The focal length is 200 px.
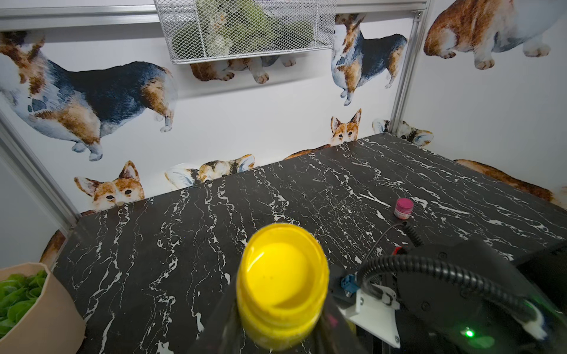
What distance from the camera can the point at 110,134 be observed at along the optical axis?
51.1 cm

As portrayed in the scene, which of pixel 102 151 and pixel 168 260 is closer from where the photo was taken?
pixel 168 260

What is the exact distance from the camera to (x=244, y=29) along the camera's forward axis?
418mm

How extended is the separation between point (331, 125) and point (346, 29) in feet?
0.961

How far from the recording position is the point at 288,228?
7.3cm

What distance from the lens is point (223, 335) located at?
0.213 feet

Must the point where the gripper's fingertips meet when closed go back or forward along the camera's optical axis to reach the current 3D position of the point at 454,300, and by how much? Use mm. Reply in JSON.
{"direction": "forward", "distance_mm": 37}

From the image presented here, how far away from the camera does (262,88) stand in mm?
619

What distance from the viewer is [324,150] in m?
0.753

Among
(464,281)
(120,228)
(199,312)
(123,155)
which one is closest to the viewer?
(464,281)

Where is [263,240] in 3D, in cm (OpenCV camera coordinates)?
(-0.5, 2.3, 7.2)

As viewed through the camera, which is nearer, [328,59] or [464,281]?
[464,281]

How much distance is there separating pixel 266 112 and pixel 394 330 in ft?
1.955

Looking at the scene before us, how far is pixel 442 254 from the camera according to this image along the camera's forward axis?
0.155 m

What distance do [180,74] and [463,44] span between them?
2.777 feet

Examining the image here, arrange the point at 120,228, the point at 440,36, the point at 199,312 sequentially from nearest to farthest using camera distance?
the point at 199,312 < the point at 120,228 < the point at 440,36

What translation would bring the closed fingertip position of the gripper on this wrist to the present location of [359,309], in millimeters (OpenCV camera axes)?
(74, 65, 84)

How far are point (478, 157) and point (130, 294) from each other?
993 mm

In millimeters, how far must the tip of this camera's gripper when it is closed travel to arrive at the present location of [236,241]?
365

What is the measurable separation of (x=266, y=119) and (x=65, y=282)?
1.951 ft

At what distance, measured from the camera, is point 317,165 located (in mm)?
669

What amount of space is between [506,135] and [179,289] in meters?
0.916

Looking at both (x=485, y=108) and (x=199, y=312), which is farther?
(x=485, y=108)

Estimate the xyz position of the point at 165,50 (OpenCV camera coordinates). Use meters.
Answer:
(-0.275, -0.282, 0.487)

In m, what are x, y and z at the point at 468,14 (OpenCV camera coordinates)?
(0.568, -0.442, 0.589)

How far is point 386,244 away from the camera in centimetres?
40.9

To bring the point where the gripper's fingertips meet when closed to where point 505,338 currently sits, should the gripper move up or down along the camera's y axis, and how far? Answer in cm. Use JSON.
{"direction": "down", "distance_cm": 4.4}
